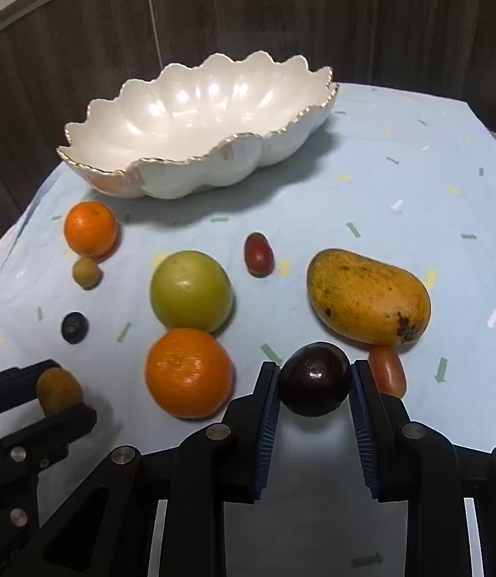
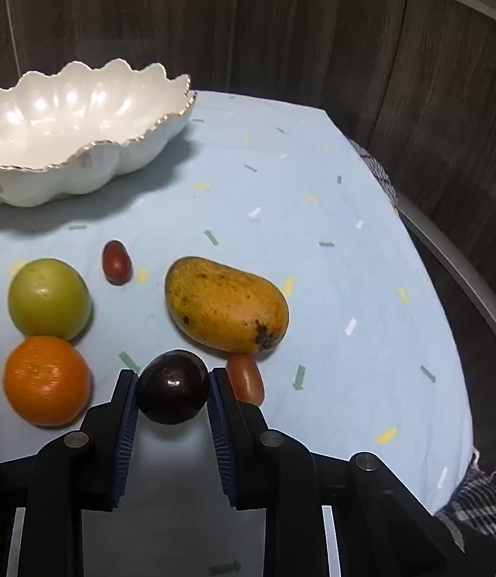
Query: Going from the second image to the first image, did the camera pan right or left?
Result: left
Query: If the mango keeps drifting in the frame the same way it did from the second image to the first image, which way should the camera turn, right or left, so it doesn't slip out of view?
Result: right
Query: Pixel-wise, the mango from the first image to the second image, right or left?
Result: left
